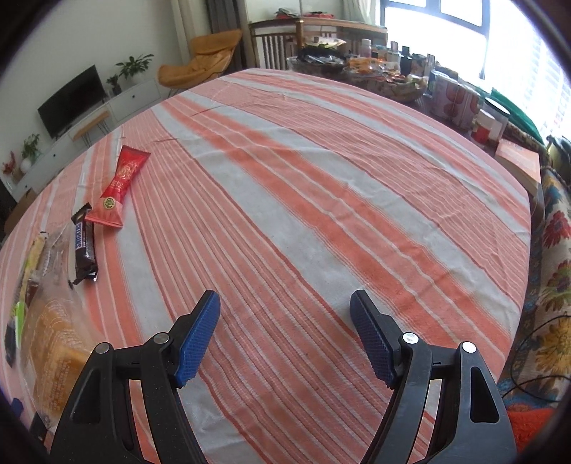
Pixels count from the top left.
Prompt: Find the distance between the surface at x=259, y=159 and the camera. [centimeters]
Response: Somewhere near 20.4 cm.

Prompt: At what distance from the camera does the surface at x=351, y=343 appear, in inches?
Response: It's about 4.2 in away.

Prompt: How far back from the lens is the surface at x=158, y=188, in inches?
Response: I'd say 7.8 in.

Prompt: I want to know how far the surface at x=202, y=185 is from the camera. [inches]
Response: The camera is 7.5 in from the surface at x=202, y=185.

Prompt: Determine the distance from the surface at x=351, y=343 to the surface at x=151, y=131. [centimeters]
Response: roughly 41.0 cm

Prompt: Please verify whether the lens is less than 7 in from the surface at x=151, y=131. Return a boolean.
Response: False

